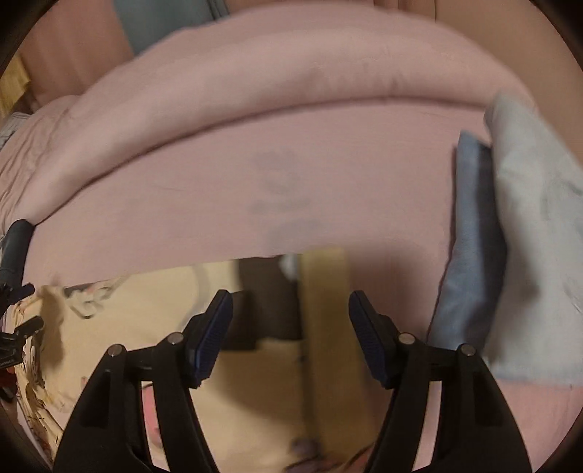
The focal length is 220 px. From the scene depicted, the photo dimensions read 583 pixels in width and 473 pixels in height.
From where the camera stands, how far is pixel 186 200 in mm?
172

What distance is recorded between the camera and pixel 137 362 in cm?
6.0

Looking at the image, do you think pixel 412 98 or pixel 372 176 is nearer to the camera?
pixel 372 176

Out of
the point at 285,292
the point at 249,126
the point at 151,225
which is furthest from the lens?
the point at 249,126

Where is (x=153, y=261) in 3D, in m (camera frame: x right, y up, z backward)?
(-0.108, -0.018, -0.149)

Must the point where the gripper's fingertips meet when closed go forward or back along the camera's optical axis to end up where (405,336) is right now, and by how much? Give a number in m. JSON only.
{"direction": "back", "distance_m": 0.057}

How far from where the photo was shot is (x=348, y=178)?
0.513ft

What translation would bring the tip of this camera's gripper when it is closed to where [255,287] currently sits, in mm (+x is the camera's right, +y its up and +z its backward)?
(-23, 7, -2)

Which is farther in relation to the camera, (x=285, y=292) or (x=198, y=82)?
(x=198, y=82)

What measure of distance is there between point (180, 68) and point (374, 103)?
23.6cm

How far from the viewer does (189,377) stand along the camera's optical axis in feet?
0.201

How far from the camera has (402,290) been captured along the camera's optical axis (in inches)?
4.53

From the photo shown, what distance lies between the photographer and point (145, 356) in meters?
0.064

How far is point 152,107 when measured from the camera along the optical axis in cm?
19.1

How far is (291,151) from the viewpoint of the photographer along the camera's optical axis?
17.9 cm

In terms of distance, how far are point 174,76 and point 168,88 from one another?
0.74 inches

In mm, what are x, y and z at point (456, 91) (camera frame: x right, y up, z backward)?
(211, 189, -181)

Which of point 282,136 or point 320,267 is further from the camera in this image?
point 282,136

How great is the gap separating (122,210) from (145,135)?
0.100 metres

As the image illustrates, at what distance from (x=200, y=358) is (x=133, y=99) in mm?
309

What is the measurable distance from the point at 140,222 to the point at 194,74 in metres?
0.172

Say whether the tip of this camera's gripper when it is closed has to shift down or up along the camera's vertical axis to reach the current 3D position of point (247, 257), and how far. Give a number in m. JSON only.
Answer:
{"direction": "up", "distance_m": 0.025}

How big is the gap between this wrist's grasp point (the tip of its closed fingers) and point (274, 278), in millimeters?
17

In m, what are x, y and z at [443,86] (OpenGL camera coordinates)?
(0.186, 0.189, -0.180)

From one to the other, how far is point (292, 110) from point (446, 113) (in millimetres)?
184

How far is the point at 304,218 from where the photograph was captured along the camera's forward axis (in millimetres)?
145

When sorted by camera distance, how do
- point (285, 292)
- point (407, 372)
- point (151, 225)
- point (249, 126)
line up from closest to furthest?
point (407, 372), point (285, 292), point (151, 225), point (249, 126)
